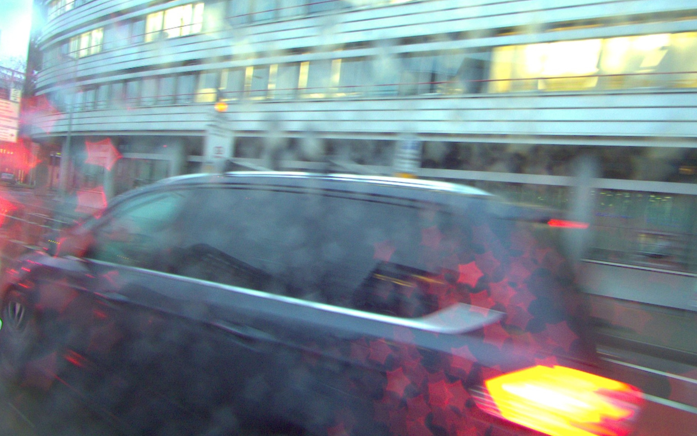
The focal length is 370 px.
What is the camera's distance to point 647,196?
11.2 m

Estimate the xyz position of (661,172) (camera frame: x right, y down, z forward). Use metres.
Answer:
(9.24, -1.29, 10.95)

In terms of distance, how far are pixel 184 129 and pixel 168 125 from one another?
543 mm

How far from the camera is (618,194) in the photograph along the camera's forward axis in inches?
454

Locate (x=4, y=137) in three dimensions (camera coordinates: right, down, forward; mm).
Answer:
(-25414, -5694, 27531)

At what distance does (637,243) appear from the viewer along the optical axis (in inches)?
432

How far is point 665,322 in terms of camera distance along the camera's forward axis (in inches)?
353

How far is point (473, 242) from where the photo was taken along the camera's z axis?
1418 millimetres

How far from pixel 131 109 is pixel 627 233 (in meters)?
22.7

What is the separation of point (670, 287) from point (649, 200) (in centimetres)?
254

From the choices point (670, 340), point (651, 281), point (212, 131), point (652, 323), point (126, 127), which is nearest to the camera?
point (670, 340)

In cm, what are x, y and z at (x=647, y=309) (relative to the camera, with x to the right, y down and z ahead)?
(826, 244, 1016)

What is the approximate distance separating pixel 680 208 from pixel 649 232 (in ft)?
3.56

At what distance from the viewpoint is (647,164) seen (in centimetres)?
1111

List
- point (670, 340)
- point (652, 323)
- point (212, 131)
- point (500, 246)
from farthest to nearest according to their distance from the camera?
point (212, 131), point (652, 323), point (670, 340), point (500, 246)

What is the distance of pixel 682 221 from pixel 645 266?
160 cm

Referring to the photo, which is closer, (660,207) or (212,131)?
(660,207)

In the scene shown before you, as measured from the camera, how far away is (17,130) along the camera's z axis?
1105 inches

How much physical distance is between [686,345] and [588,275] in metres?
8.28

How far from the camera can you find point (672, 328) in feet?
26.9

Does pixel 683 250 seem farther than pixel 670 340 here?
Yes

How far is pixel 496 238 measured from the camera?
1.27 m

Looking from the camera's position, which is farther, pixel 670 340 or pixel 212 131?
pixel 212 131
